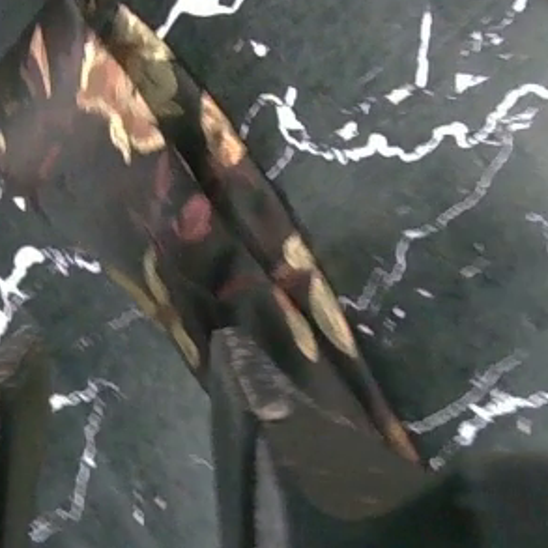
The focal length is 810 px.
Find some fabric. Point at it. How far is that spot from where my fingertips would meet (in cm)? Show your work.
Where the fingertips would meet: pixel (124, 346), depth ≈ 14.9 cm
Fabric: pixel (109, 139), depth ≈ 17.9 cm
Ahead = object depth − fingertip depth = 17.9 − 14.9 = 3.0 cm
Right of the fingertips ≈ -0.5 cm
Down from the fingertips ≈ -4.2 cm
Straight-line distance = √(ahead² + right² + down²) = √(3.0² + (-0.5)² + (-4.2)²) = 5.2 cm
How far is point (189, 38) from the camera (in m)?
0.22
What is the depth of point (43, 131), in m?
0.18
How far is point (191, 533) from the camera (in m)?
0.22
